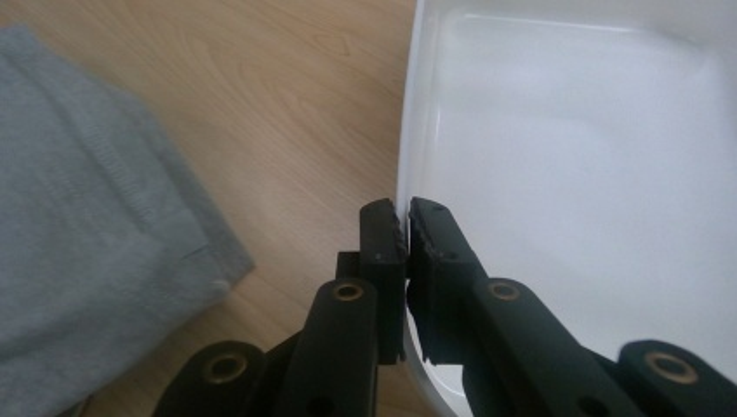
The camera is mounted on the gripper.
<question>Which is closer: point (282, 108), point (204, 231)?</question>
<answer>The nearer one is point (204, 231).</answer>
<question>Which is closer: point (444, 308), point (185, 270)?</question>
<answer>The nearer one is point (444, 308).</answer>
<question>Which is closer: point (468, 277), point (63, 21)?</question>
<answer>The nearer one is point (468, 277).</answer>
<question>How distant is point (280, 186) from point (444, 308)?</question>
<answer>~15.5 cm</answer>
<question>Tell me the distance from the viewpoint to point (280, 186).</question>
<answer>It's about 21.2 cm away.</answer>
